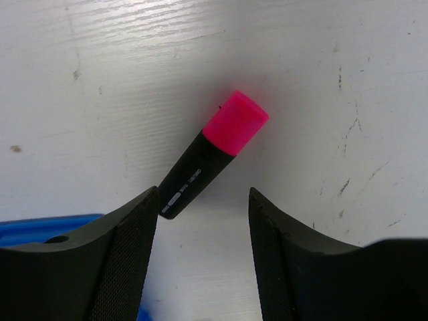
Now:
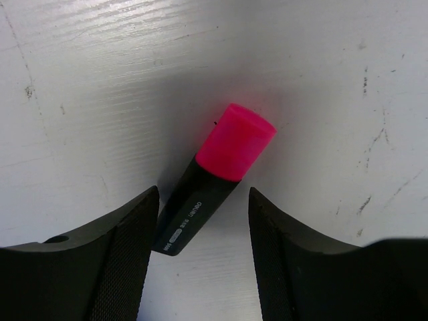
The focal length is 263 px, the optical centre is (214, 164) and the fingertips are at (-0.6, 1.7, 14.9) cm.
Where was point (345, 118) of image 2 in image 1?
[325, 108]
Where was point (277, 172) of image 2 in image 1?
[269, 154]
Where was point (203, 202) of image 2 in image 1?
[203, 170]
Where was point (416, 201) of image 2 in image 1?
[389, 186]
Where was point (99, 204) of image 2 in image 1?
[121, 173]
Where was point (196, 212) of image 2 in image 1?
[195, 179]
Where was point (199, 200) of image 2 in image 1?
[200, 167]
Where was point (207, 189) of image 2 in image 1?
[210, 160]
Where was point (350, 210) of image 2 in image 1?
[332, 192]
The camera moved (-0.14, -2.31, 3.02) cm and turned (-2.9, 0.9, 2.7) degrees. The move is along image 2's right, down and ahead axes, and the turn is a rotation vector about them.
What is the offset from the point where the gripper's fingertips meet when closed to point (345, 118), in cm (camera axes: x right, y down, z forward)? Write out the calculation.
Match in image 1: (325, 108)
Lens distortion: small
With the camera's turn undone = (325, 108) rotated by (2.9, -0.9, -2.7) degrees = (318, 89)
Parallax in y = 89 - 118 = -29 px
Pixels from centre = 89 - 164 = -75 px
Depth = (focal length * move down - pixels from centre * move ahead) / parallax = (263 * (-2.31) - (-75) * 3.02) / (-29) = (-607.53 - (-226.5)) / (-29) = -381.03 / (-29) = 13.1 cm
Right of the camera ~ 6.6 cm
Down from the camera ~ -2.4 cm
From the fingertips = (right, down, depth) - fingertips = (6.6, -2.4, 13.1) - (-0.6, 1.7, 14.9) = (7.2, -4.1, -1.8) cm
Is that point where the fingertips would close? no
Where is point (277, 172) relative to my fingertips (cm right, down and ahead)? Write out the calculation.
Match in image 1: (269, 154)
Lens distortion: small
With the camera's turn undone = (269, 154) rotated by (2.9, -0.9, -2.7) degrees = (264, 138)
Parallax in y = 138 - 172 = -34 px
Pixels from centre = 138 - 164 = -26 px
Depth = (focal length * move down - pixels from centre * move ahead) / parallax = (263 * (-2.31) - (-26) * 3.02) / (-34) = (-607.53 - (-78.52)) / (-34) = -529.01 / (-34) = 15.6 cm
Right of the camera = (x - centre x) * depth / focal length = (277 - 214) * 15.6 / 263 = 3.7 cm
Down from the camera = (y - centre y) * depth / focal length = (172 - 164) * 15.6 / 263 = 0.5 cm
From the fingertips = (right, down, depth) - fingertips = (3.7, 0.5, 15.6) - (-0.6, 1.7, 14.9) = (4.3, -1.2, 0.7) cm
Is that point where the fingertips would close? maybe
